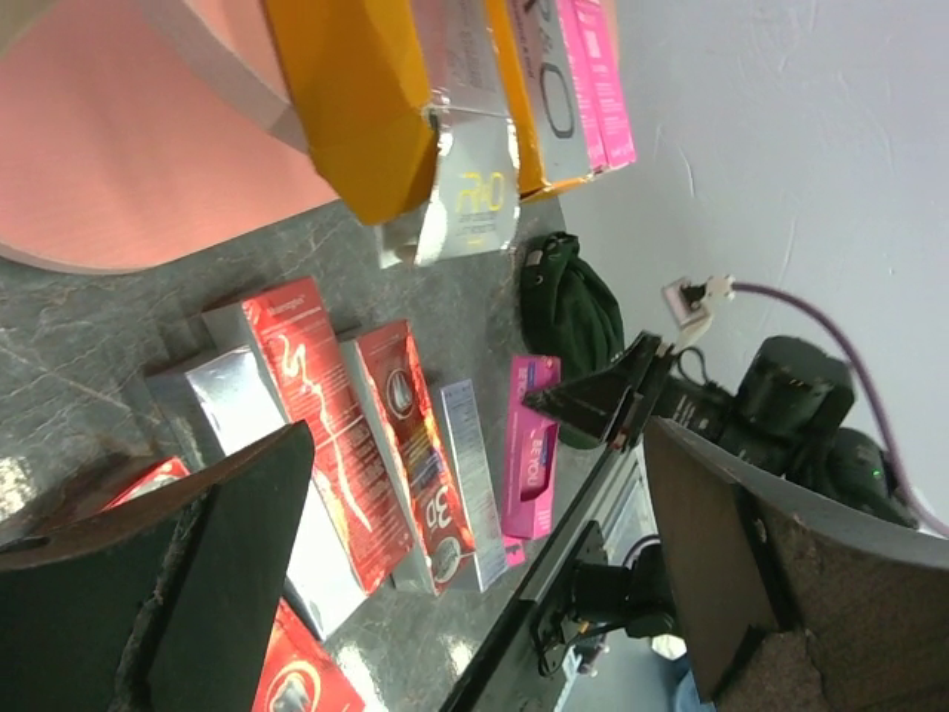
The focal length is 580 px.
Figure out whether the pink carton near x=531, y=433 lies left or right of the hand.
Right

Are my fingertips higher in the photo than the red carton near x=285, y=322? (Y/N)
N

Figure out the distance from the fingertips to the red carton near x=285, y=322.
21.4 cm

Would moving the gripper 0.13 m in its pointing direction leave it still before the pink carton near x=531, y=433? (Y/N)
Y

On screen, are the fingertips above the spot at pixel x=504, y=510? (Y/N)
Y

